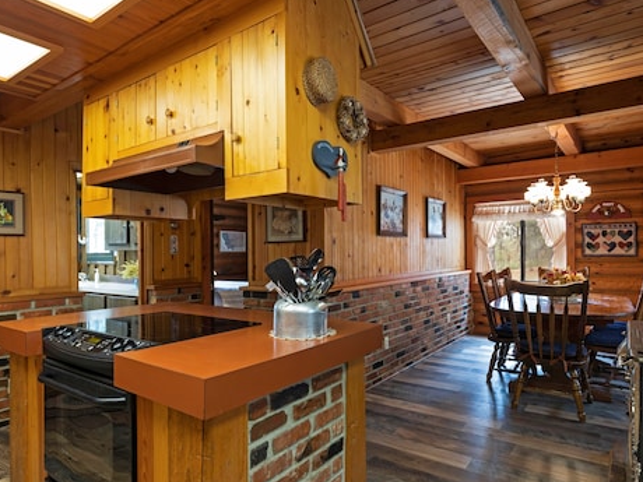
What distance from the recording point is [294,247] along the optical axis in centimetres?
334

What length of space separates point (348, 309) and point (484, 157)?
140 inches

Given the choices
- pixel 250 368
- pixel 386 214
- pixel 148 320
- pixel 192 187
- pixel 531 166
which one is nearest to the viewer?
pixel 250 368

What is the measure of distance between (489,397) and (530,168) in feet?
10.4

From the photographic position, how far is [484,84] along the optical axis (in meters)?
3.23

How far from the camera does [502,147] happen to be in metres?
5.27

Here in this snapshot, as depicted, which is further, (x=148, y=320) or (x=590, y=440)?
(x=590, y=440)

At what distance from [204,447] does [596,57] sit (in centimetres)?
333

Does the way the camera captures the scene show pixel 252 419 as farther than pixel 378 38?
No

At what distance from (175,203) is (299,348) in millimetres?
1585

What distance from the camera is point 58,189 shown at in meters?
3.30

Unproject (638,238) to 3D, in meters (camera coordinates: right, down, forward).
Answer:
(3.83, -0.03, 4.71)

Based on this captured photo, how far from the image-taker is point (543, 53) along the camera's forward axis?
107 inches

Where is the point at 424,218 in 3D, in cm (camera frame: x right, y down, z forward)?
(127, -27, 493)

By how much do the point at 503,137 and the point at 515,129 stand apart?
6.47ft

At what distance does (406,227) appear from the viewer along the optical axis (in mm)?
4502

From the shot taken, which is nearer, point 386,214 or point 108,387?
point 108,387

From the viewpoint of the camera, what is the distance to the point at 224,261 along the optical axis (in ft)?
19.7

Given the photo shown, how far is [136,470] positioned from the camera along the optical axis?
1.33 meters

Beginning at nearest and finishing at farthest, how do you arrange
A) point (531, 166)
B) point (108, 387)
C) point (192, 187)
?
point (108, 387), point (192, 187), point (531, 166)

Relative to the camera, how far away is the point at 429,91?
341 cm

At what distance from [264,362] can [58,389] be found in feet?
3.17

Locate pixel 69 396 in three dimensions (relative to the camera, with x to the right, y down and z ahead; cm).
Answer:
(-98, 61, 160)
